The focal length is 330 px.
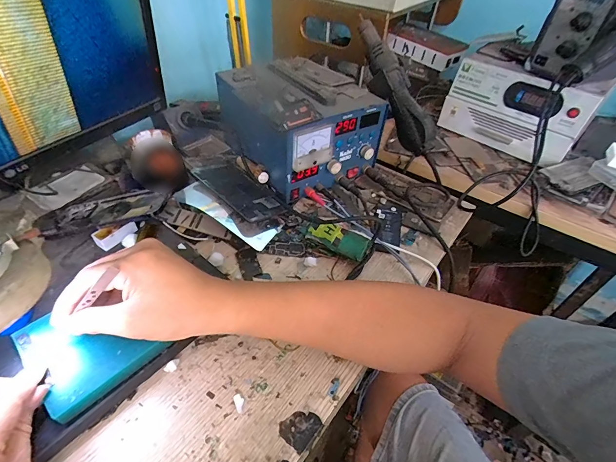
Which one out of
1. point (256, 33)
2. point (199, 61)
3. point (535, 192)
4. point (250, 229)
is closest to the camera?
point (250, 229)

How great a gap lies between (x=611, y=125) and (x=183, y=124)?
864 mm

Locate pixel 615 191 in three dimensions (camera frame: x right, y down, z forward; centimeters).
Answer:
(51.0, -6.6, 54.5)

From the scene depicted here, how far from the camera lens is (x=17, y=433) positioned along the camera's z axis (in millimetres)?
243

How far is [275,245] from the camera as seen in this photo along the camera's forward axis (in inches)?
17.96

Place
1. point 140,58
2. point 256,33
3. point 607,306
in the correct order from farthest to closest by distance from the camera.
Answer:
1. point 607,306
2. point 256,33
3. point 140,58

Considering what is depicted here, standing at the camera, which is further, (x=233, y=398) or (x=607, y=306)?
(x=607, y=306)

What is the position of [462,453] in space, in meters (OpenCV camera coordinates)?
(0.228, 0.328, 0.485)

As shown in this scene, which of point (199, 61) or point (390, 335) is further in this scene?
point (199, 61)

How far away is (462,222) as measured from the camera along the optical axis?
0.506 metres

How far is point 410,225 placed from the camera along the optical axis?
19.51 inches

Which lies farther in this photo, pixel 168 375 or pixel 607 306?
pixel 607 306

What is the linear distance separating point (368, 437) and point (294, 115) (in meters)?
0.572

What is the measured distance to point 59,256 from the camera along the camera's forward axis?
40.7 cm

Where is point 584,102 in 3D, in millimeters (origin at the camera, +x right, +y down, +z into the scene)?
(480, -222, 570)

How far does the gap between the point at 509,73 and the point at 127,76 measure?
0.675 metres

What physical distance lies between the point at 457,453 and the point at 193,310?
0.453 meters

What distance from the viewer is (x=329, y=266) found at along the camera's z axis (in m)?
0.438

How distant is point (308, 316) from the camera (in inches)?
12.31

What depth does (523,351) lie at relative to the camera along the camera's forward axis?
271 millimetres

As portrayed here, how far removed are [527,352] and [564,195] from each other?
416 millimetres

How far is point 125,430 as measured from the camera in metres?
0.299

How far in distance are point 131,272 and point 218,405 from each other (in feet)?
0.502
